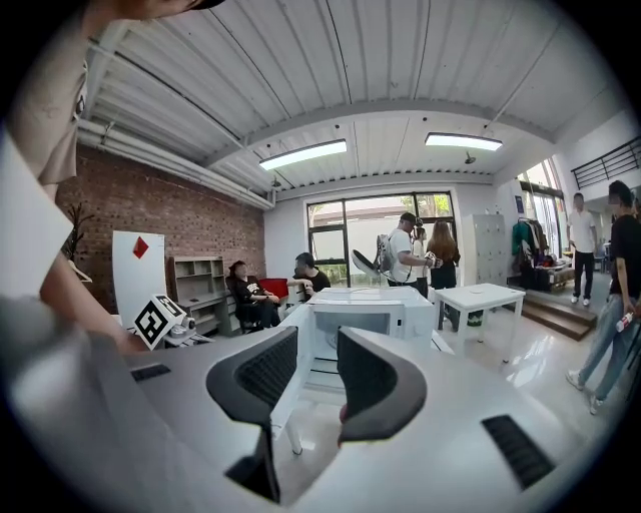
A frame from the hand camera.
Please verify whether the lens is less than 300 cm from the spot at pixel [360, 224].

no

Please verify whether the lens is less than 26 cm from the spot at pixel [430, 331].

no

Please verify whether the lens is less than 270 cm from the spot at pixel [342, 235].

no

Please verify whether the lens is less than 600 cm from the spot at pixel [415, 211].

yes

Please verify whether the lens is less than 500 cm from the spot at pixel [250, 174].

yes

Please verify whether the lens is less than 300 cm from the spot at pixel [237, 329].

yes

